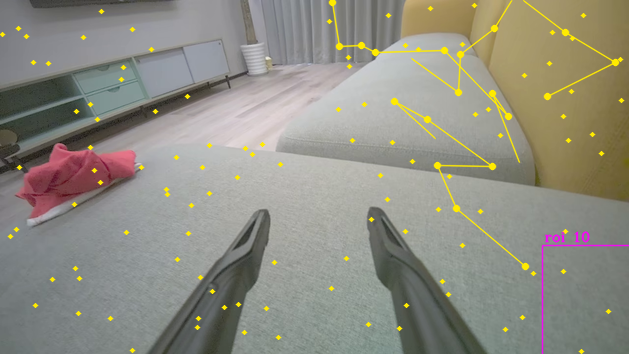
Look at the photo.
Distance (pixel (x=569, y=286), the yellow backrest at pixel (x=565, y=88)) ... 0.44 meters
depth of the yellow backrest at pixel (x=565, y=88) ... 0.41 meters
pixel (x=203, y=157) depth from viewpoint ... 0.46 meters
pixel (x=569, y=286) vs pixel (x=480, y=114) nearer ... pixel (x=569, y=286)
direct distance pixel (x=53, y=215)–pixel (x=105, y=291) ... 0.23 meters
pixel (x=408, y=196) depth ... 0.29 meters
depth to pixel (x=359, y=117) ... 0.57 meters
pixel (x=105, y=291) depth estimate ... 0.22 meters
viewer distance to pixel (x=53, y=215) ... 0.34 meters
